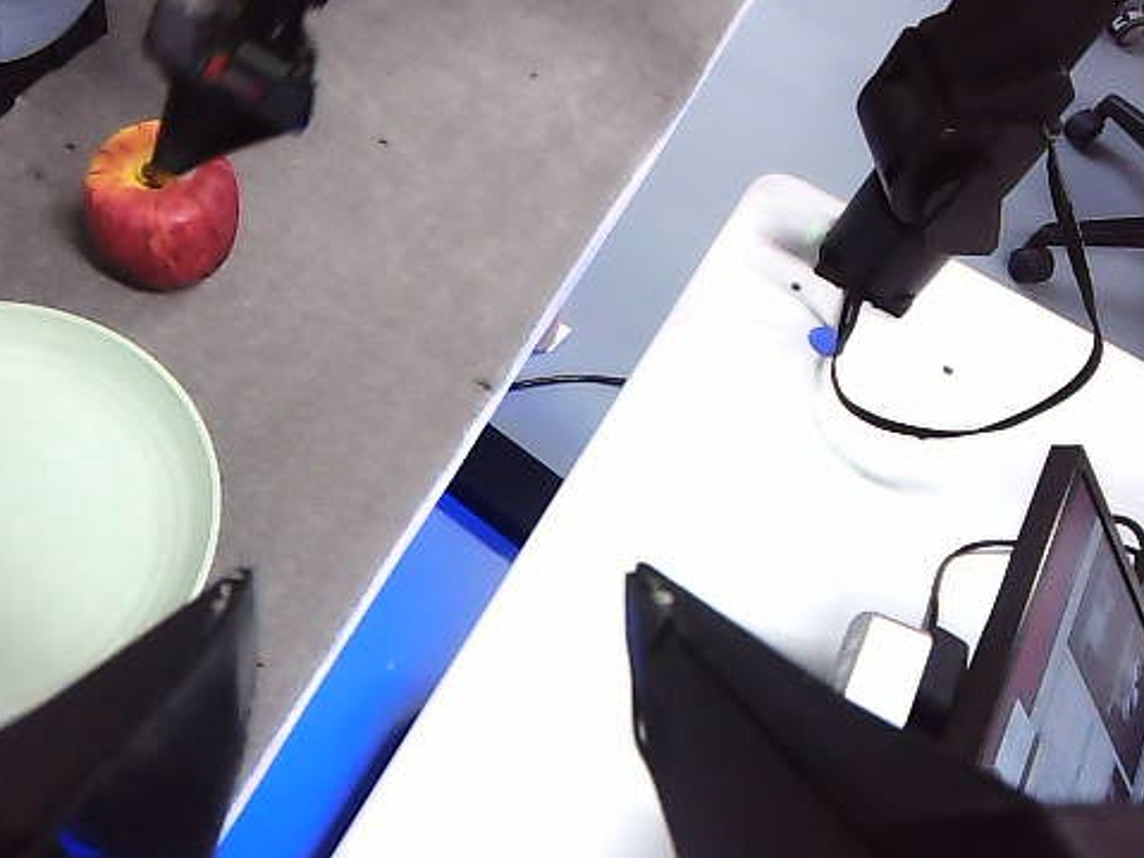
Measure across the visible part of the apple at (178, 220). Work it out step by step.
True size ~ 7.2 cm
Edge pixels: (88, 170), (231, 249)
Size in the image = sqrt((231 - 88)**2 + (249 - 170)**2) = 163 px
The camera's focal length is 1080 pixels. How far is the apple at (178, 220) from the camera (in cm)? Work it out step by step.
Distance from the camera = focal length * true size / size in the image = 1080 * 7.2 / 163 = 47.7 cm
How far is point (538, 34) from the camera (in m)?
0.663
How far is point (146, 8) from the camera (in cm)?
61.6
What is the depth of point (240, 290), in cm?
53.7
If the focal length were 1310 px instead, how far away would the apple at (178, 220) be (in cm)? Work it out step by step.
Distance from the camera = focal length * true size / size in the image = 1310 * 7.2 / 163 = 57.9 cm
